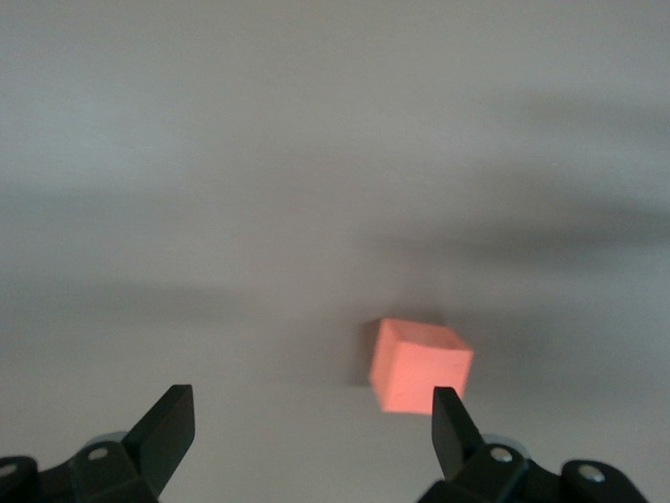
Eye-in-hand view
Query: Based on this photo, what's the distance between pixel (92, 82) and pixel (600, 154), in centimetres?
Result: 43.1 cm
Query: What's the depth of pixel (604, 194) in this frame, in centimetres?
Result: 36.6 cm
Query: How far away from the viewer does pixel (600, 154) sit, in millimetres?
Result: 360 mm
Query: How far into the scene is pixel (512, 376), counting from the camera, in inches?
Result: 15.3 in
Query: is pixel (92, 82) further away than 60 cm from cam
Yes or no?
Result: no
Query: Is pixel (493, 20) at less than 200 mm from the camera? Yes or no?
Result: no
